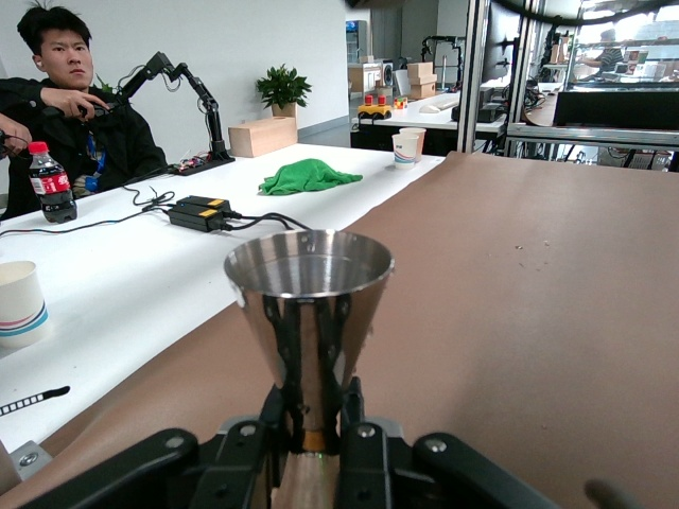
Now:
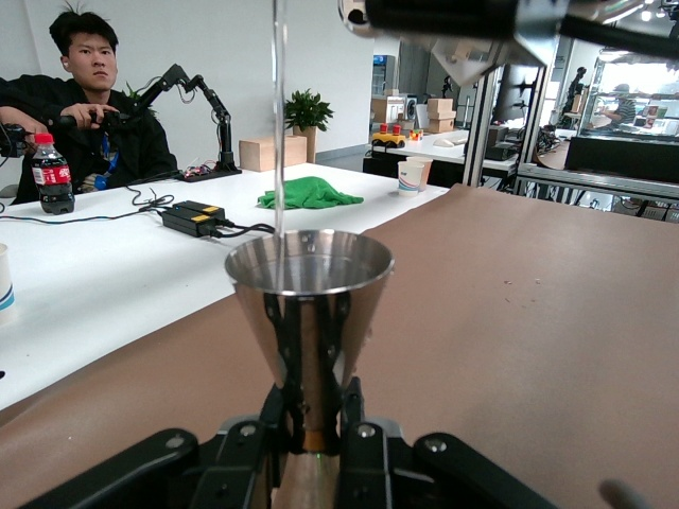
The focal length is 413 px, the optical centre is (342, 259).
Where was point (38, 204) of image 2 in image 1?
[40, 214]
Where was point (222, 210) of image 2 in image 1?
[227, 202]
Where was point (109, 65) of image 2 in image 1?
[85, 61]
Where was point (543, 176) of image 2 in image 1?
[533, 134]
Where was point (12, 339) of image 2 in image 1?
[56, 353]
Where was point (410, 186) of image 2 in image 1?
[406, 158]
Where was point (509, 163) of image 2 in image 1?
[498, 124]
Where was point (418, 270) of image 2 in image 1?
[431, 244]
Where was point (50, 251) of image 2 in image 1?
[66, 262]
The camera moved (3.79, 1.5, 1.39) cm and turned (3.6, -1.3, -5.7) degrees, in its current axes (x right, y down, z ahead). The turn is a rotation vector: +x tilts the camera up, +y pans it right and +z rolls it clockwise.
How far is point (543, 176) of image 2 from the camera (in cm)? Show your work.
In image 1: (533, 134)
Lens distortion: small
With the camera's turn undone = (533, 134) rotated by (-3.6, 1.3, 5.7) degrees = (552, 180)
Shift in x = 552 − 543 = 9 px, too small to triangulate
Estimated depth ≈ 155.9 cm
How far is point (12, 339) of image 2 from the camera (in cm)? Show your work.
In image 1: (56, 353)
Lens distortion: small
With the camera's turn undone = (56, 353) rotated by (-3.6, 1.3, 5.7) degrees = (57, 350)
Shift in x = 57 − 12 = 45 px
Pixels from centre = 57 − 342 = -285 px
Depth = (focal length × move right − pixels from centre × move ahead) ÷ shift = (413 × 3.79 − (-285) × 1.39) ÷ 45 = (1565.27 − (-396.15)) ÷ 45 = 1961.42 ÷ 45 = 43.6 cm
